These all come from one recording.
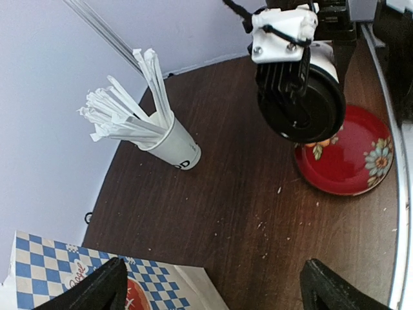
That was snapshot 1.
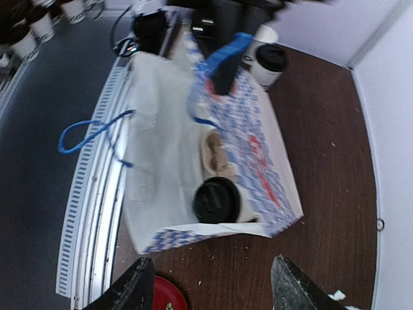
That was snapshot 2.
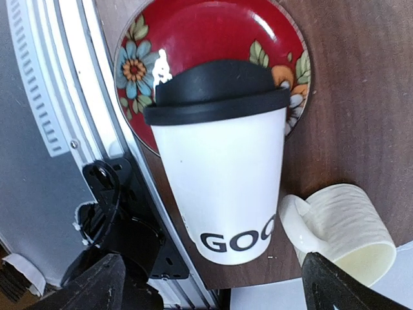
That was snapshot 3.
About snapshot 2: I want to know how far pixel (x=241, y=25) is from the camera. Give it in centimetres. 15.0
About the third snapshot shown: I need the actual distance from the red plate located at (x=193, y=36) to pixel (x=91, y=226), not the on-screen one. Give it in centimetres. 26.9
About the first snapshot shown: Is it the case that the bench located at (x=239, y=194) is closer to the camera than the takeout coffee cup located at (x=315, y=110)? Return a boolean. false
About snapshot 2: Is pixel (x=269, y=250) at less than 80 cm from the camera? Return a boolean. true
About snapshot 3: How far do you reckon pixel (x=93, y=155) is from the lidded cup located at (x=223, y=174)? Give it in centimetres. 16.6
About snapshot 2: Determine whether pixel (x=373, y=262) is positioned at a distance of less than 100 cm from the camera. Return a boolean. true
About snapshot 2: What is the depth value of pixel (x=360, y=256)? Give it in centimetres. 46.2
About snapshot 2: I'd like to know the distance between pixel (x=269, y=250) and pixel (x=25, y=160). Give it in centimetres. 62.7
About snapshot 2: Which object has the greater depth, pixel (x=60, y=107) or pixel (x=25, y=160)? pixel (x=60, y=107)
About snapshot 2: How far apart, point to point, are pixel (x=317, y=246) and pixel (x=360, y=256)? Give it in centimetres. 17.0
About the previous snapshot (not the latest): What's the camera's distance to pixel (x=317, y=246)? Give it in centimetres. 45.8
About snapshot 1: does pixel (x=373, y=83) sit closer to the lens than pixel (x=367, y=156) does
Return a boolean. false
